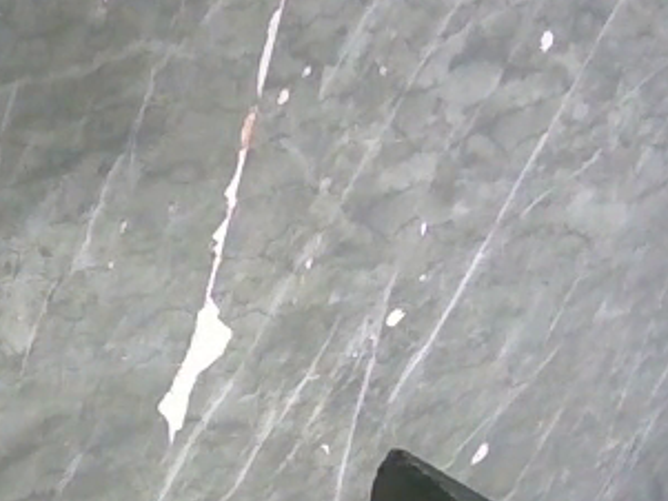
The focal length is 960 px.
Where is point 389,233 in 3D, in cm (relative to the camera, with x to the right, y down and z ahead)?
(1.5, -0.4, 29.1)

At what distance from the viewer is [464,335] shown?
0.345 m

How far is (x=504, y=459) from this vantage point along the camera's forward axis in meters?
0.408

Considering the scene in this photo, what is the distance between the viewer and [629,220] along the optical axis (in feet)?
1.339

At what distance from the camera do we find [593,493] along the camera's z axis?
50.2 centimetres

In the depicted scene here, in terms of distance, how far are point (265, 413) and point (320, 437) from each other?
0.033m

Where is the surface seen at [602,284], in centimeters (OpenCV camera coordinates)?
(10.4, 1.5, 41.3)

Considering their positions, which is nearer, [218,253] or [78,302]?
[78,302]

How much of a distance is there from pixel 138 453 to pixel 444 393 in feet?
0.458

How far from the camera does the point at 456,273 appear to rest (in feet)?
1.072

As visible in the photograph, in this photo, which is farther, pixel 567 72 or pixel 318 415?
pixel 567 72

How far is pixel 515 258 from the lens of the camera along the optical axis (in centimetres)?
35.2

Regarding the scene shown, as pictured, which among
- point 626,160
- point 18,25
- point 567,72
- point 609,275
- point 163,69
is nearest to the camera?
point 18,25

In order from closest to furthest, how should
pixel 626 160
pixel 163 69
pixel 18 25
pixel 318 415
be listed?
pixel 18 25
pixel 163 69
pixel 318 415
pixel 626 160

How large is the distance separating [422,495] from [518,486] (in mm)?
319

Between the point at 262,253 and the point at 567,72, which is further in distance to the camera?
the point at 567,72

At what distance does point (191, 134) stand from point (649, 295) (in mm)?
292

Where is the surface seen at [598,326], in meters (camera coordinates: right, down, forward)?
(0.107, 0.033, 0.427)

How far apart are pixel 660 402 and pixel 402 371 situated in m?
0.240

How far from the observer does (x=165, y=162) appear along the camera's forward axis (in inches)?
8.49

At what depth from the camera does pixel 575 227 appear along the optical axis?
376mm

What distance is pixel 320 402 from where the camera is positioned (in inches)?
11.62

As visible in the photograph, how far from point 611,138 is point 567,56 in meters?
0.054
